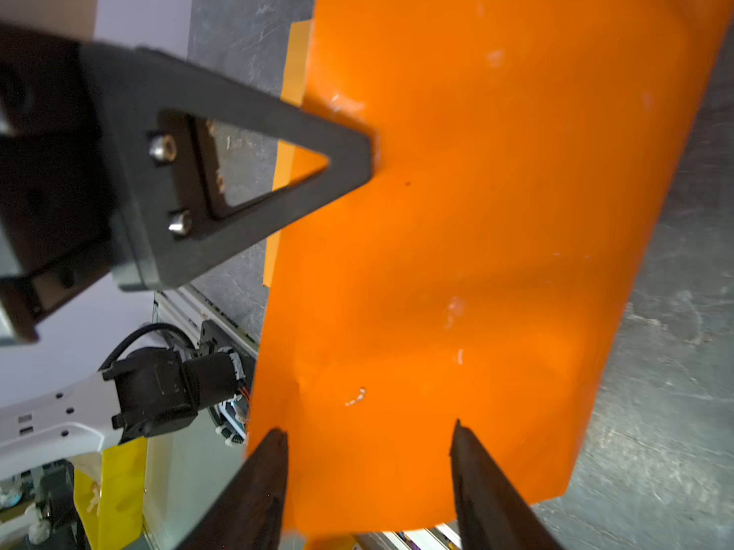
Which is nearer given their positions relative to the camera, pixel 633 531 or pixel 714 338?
pixel 714 338

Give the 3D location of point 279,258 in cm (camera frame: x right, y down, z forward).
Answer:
(-3.3, -0.6, 12.5)

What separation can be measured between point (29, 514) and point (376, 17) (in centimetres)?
148.1

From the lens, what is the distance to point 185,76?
0.089 m

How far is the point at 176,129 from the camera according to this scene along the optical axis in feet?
0.322

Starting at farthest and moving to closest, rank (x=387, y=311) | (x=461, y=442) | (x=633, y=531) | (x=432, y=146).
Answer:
(x=633, y=531) → (x=387, y=311) → (x=432, y=146) → (x=461, y=442)

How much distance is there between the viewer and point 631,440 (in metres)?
0.200

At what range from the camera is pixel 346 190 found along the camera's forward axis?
113 mm

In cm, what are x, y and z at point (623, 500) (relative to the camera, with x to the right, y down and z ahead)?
(15.3, 12.6, 20.5)

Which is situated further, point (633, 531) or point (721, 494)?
point (633, 531)

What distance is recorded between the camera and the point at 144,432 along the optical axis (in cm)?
35.9

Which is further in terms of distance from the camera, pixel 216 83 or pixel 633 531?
pixel 633 531

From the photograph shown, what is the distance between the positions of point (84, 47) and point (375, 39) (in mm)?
79

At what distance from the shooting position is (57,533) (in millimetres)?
998

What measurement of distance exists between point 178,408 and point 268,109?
14.78 inches

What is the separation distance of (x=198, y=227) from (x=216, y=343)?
0.443m

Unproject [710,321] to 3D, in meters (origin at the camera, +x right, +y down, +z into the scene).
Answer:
(0.180, 0.023, 0.174)

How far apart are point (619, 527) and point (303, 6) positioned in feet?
1.622

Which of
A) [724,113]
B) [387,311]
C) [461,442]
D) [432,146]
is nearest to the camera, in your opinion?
[461,442]

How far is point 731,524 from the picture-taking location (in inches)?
6.96

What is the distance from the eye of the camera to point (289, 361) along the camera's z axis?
140 mm

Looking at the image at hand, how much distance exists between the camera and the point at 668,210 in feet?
0.588

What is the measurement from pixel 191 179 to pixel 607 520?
0.936 ft
